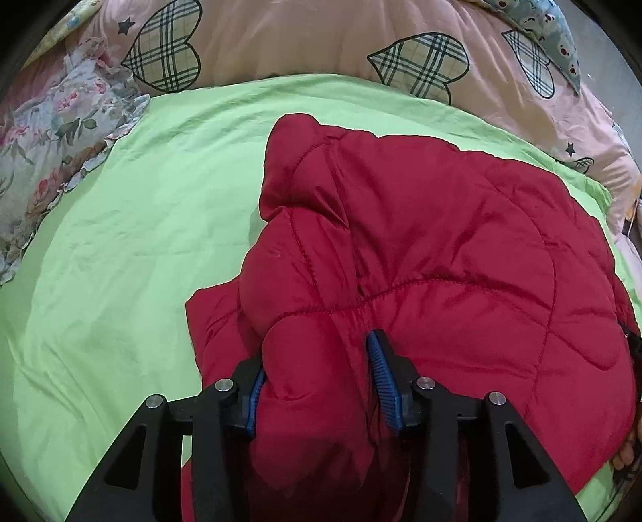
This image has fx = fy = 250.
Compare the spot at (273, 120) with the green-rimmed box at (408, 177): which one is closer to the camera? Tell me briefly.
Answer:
I can't answer that: there isn't a green-rimmed box in the photo.
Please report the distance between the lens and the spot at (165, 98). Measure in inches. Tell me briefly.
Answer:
12.3 inches.
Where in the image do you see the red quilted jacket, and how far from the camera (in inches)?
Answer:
(421, 249), 4.9 inches
